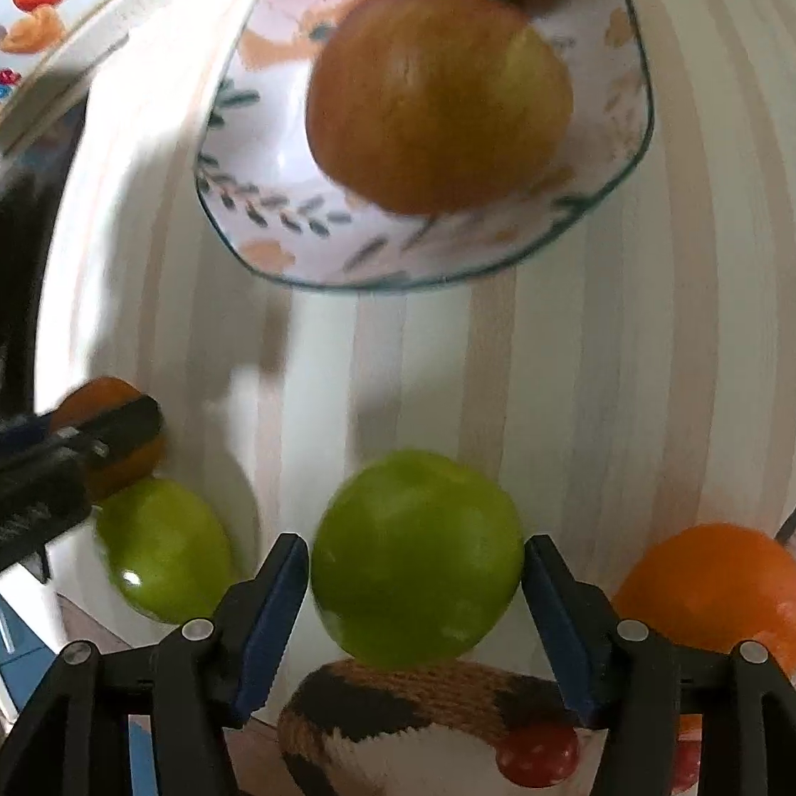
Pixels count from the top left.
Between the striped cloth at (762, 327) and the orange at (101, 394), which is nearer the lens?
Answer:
The striped cloth.
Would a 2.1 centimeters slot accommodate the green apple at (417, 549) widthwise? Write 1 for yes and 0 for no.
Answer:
0
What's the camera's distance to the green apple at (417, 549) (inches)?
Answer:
3.5 inches.
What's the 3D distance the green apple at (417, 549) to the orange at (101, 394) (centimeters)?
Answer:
13.7 centimeters.
